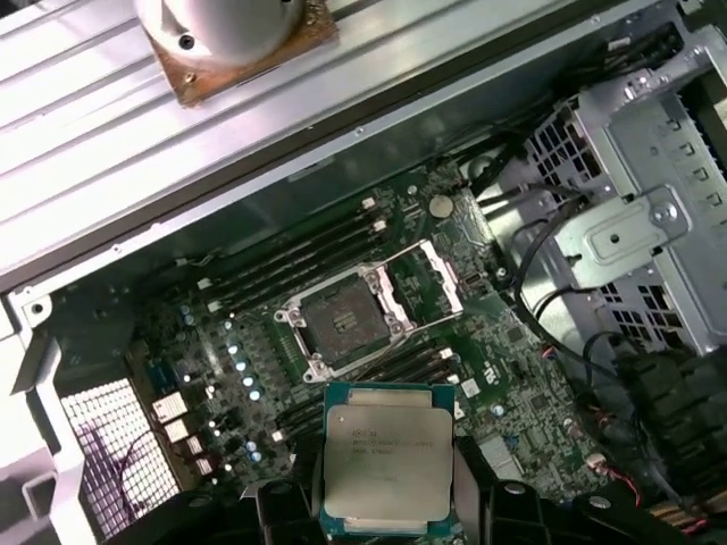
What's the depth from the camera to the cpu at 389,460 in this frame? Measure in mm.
150mm
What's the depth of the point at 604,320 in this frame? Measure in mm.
390mm
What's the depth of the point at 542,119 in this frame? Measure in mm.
357mm
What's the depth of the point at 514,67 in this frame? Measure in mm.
233mm
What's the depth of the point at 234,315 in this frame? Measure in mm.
372mm
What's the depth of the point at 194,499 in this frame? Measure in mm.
102mm
